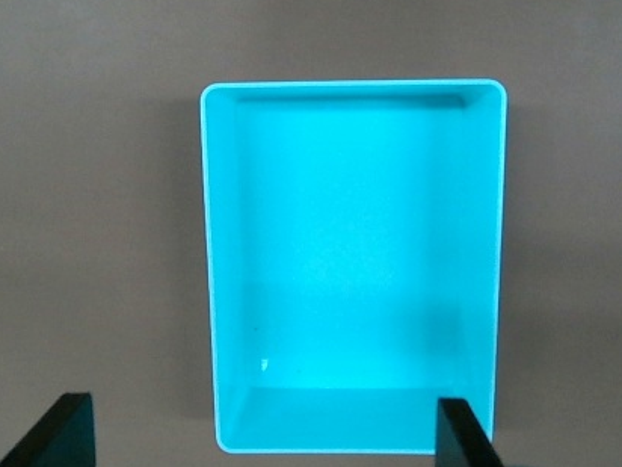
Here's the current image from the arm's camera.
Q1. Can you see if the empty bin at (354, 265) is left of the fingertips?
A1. no

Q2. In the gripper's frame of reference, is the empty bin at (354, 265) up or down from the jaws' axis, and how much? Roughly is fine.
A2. down: 6 centimeters

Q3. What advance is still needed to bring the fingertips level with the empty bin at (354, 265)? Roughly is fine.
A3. ~41 centimeters

